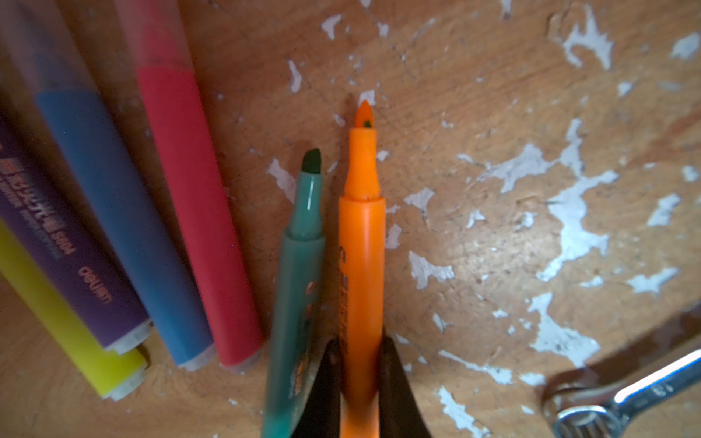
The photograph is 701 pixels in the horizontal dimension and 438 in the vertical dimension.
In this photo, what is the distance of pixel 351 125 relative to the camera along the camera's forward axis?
8.0cm

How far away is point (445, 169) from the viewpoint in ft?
0.264

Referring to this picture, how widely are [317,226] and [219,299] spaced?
0.043 m

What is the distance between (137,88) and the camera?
0.086 m

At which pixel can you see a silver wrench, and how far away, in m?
[627,392], 0.084 m

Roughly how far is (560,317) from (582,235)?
0.029 metres

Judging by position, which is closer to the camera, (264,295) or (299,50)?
(299,50)

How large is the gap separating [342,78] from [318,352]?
0.097 m

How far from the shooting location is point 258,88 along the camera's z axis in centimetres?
8.1

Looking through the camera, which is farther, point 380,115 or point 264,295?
point 264,295

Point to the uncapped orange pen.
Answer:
(362, 243)

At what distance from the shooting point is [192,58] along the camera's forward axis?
0.081 metres

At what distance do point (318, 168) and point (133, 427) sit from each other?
0.153m

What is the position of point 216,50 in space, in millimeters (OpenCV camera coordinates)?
(-43, -51, 80)

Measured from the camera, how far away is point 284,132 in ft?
0.274

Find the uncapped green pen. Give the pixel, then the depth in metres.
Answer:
(301,266), 0.080 metres

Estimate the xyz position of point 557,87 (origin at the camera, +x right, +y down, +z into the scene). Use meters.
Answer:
(0.061, -0.036, 0.071)

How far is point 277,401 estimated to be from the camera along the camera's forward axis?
0.095m

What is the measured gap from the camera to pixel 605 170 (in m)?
0.075
